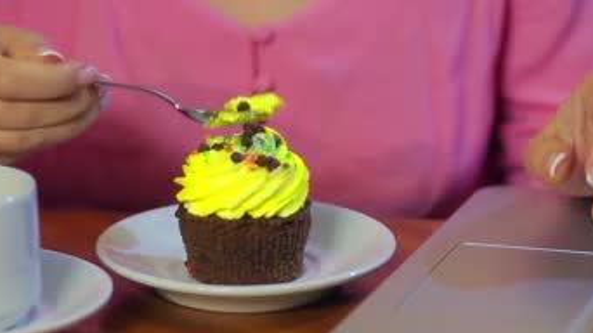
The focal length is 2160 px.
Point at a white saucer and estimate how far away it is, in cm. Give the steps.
Location: (323, 259)
Edges: (104, 262), (392, 252)
Size in pixels = √((392 - 104)² + (262 - 252)²) = 288 px
Actual size ≈ 14.5 cm
Depth = focal length · actual size / size in pixels = 2160 · 14.5 / 288 = 108.8 cm
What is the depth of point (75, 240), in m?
1.14
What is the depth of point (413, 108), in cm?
134.6
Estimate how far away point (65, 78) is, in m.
1.07
